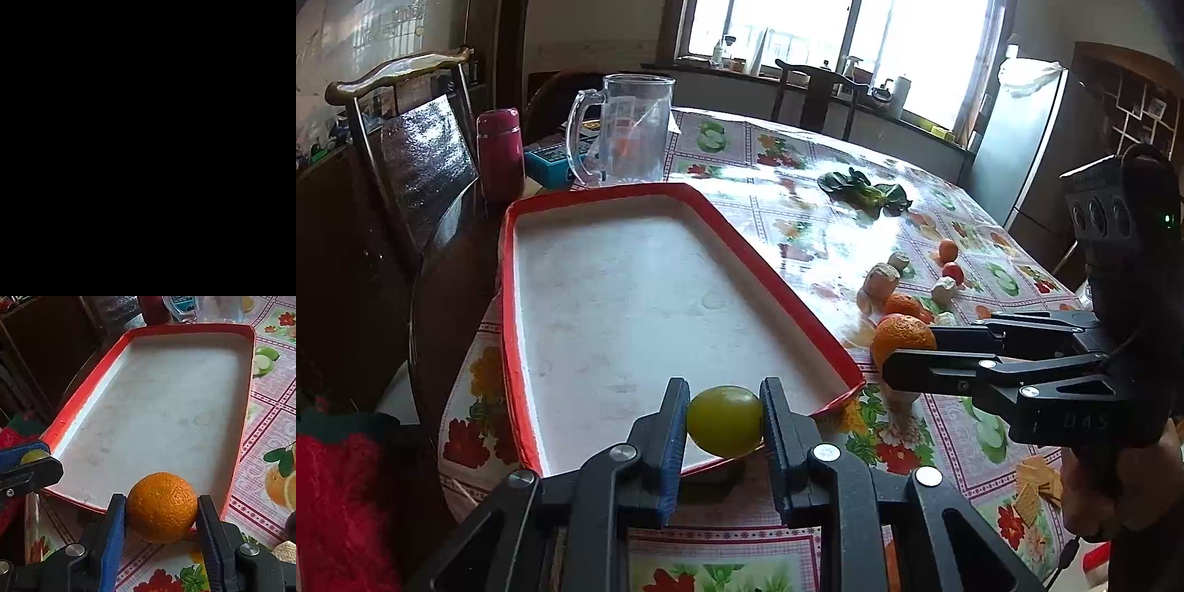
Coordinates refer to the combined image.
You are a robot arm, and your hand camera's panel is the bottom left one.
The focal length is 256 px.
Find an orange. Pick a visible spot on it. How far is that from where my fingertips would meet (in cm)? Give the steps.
Where the fingertips would meet: at (161, 506), depth ≈ 12.9 cm
Orange: at (162, 506), depth ≈ 10.6 cm
Ahead = object depth - fingertip depth = 10.6 - 12.9 = -2.3 cm
Right of the fingertips ≈ 0.0 cm
Down from the fingertips ≈ -0.6 cm
Straight-line distance = √(ahead² + right² + down²) = √((-2.3)² + 0.0² + (-0.6)²) = 2.4 cm
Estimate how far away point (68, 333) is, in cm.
107.7
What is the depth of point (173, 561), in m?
0.179
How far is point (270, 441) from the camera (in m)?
0.229
